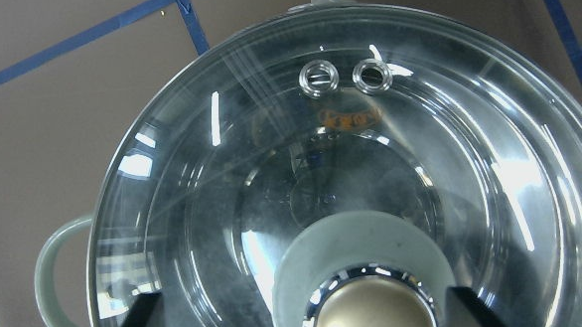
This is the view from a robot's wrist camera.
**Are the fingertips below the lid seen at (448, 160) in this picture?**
Yes.

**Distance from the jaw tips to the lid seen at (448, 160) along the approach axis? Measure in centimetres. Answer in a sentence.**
Measured along the approach axis, the fingertips are short of the lid seen at (448, 160) by 10.5 cm.

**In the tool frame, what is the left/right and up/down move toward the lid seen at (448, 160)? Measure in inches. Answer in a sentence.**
It's 3.6 in right and 1.3 in up in the gripper's frame.

